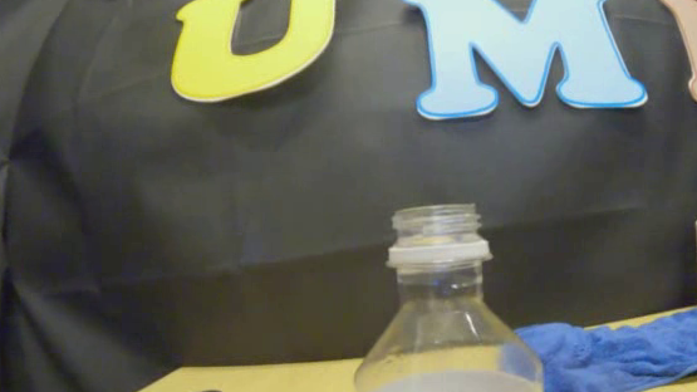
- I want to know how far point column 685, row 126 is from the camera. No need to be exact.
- I'd estimate 0.53m.
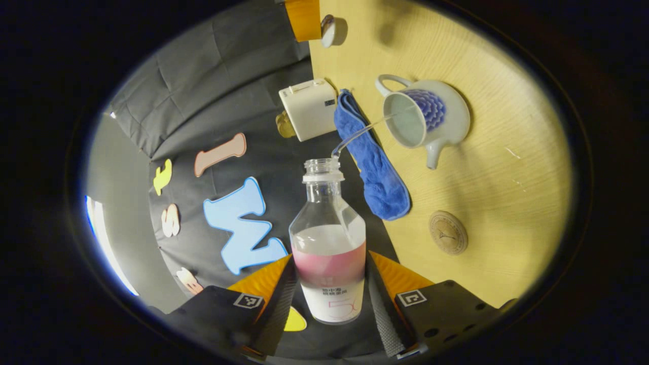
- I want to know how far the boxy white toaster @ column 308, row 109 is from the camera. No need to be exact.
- I'd estimate 0.46m.
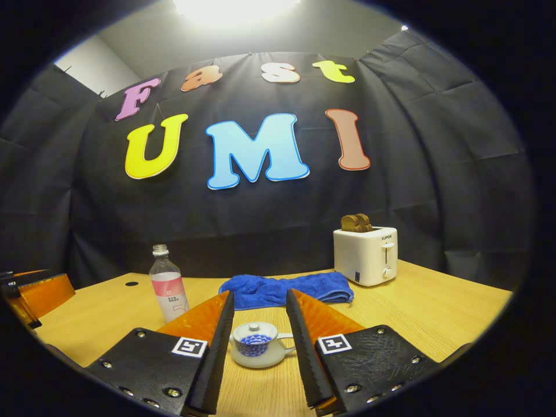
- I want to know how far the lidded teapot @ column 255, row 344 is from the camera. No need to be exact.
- I'd estimate 0.16m.
